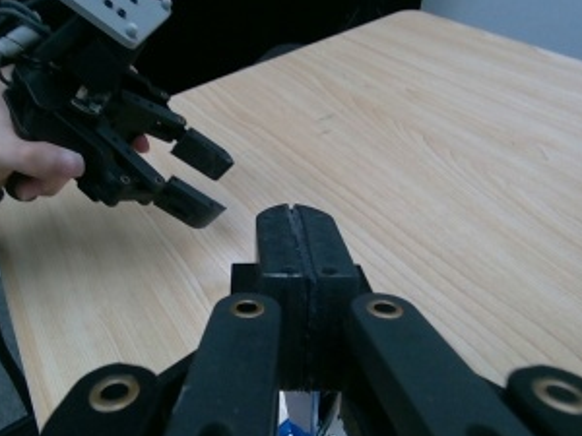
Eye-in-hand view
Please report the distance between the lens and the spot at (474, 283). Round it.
11 in

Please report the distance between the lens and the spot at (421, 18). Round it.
23 in

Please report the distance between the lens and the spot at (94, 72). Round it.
8 in

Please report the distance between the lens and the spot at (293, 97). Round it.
18 in

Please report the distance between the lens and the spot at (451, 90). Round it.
18 in

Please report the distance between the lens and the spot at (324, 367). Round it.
3 in

